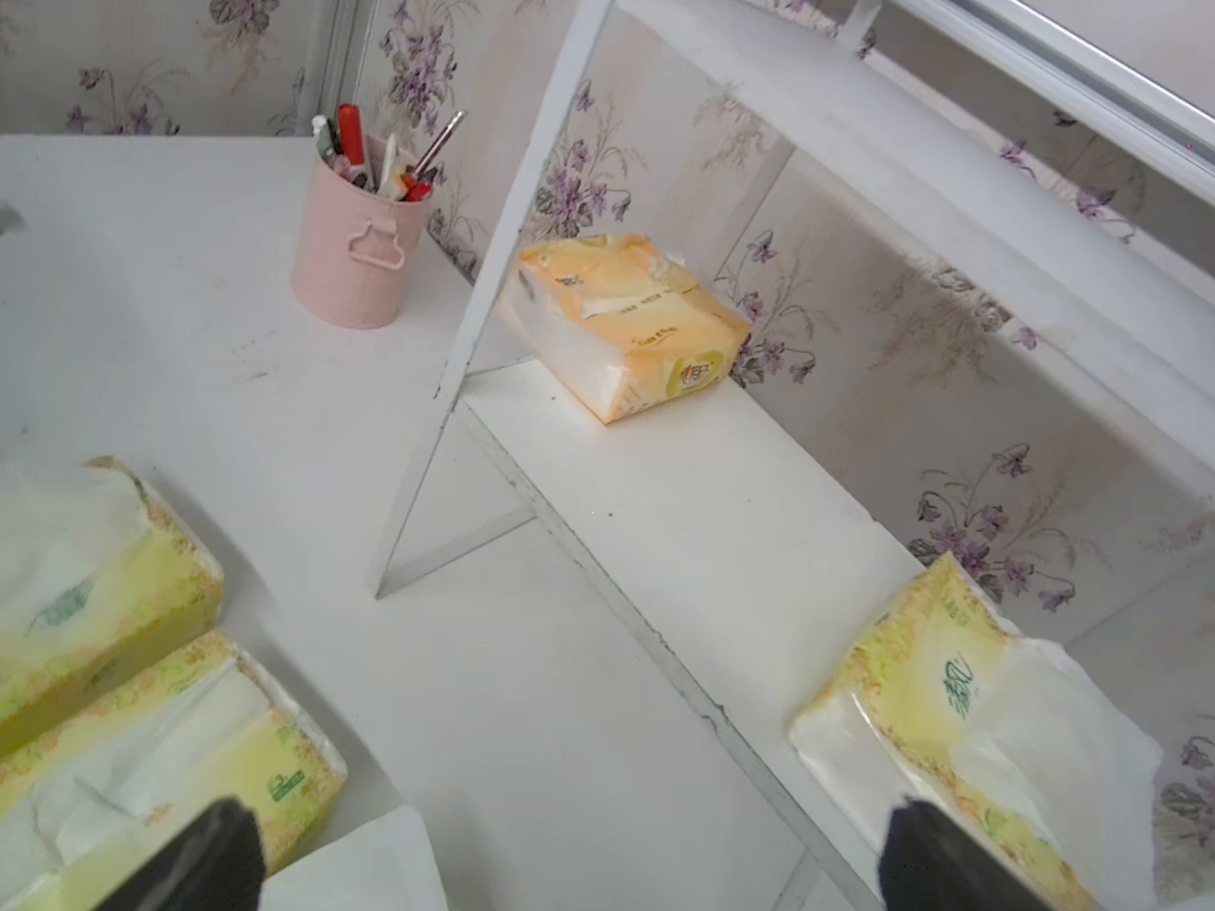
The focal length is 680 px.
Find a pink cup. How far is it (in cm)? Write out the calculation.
Position in the image: (362, 230)
Opposite edges: (343, 325), (367, 191)
Span in pixels = sqrt((367 - 343)^2 + (325 - 191)^2) = 136 px
True span: about 10.6 cm
Depth = focal length * true span / span in pixels = 680 * 10.6 / 136 = 53.0 cm
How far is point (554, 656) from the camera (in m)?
0.447
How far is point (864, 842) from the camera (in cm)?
24.9
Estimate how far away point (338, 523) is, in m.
0.442
